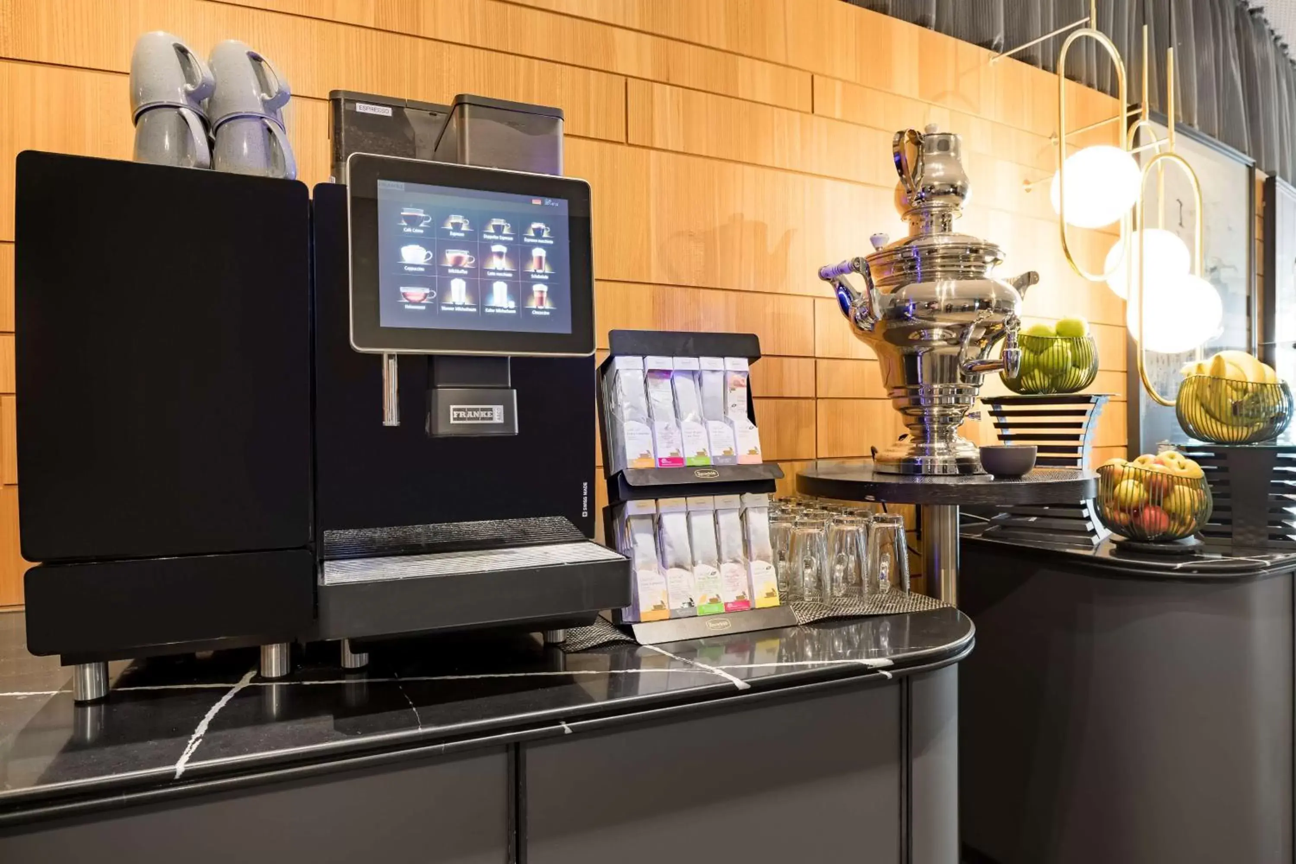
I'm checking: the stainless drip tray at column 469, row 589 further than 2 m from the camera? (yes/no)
No.

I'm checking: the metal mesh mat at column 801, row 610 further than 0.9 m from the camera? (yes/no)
Yes.

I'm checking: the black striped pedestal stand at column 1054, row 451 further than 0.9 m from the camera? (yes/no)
Yes.

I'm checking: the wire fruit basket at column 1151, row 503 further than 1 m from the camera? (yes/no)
Yes.

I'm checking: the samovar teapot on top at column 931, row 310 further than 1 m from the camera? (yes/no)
Yes.

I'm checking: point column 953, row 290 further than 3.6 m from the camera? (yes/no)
No.

